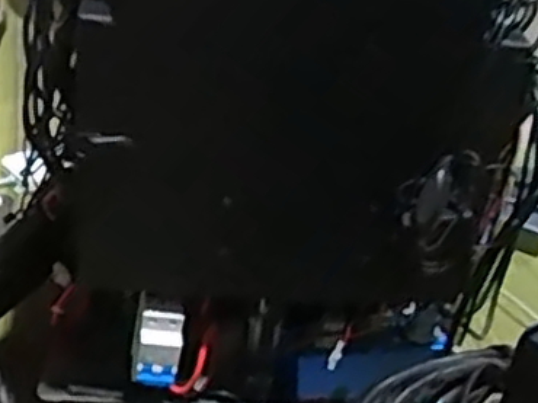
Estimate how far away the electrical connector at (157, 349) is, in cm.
74.9
